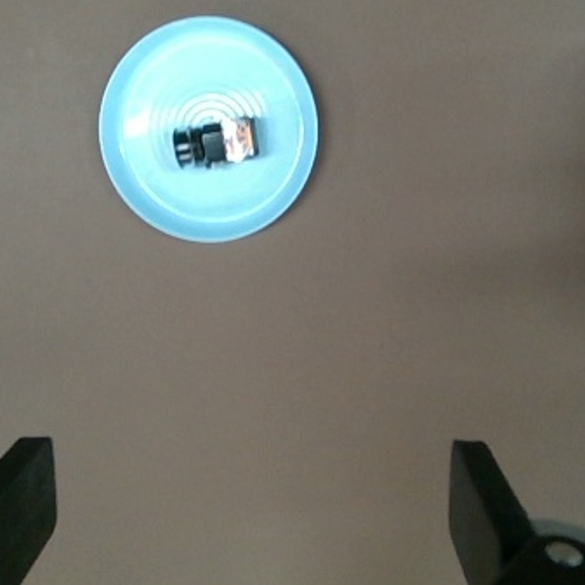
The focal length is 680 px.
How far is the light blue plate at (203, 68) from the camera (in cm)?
56.5
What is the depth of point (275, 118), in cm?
56.4
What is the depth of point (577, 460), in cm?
58.9
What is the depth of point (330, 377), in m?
0.599
